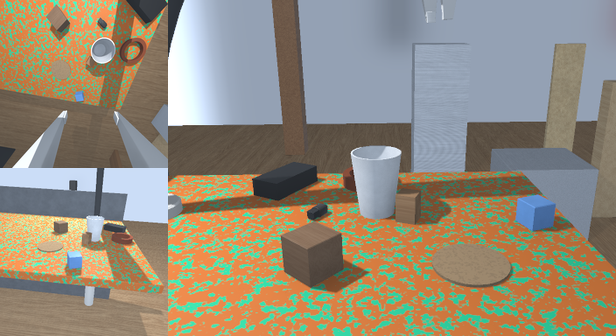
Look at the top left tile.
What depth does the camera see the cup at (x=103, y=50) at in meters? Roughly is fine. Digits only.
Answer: 0.38
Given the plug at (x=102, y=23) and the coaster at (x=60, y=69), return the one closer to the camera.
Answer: plug
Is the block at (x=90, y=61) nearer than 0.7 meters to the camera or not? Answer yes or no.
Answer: Yes
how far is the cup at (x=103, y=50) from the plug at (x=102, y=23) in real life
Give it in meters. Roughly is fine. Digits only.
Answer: 0.10
